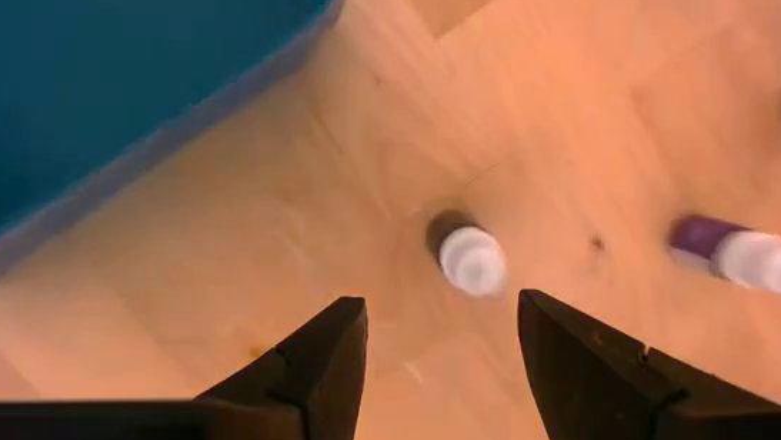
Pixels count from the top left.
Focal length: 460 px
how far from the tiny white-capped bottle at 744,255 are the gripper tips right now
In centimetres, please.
10.0 cm
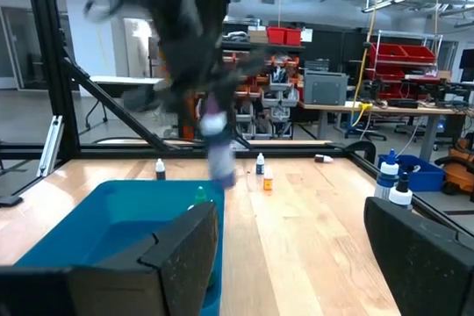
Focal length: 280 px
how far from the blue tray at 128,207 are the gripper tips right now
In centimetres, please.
40.2 cm
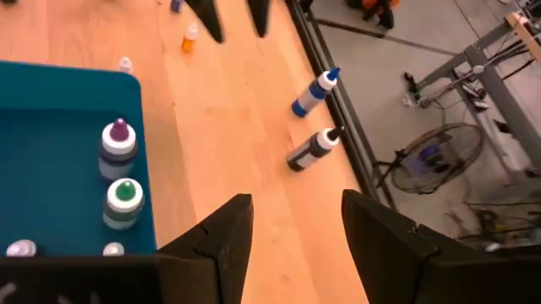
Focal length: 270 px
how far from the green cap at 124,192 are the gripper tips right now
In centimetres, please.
18.1 cm
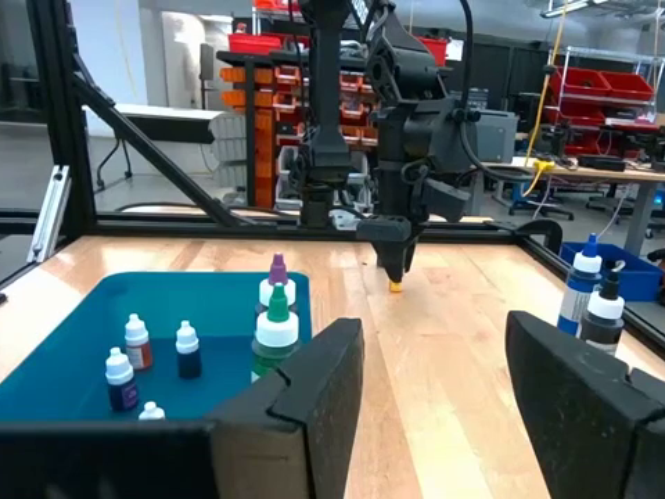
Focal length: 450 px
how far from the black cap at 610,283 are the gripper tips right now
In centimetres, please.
32.6 cm
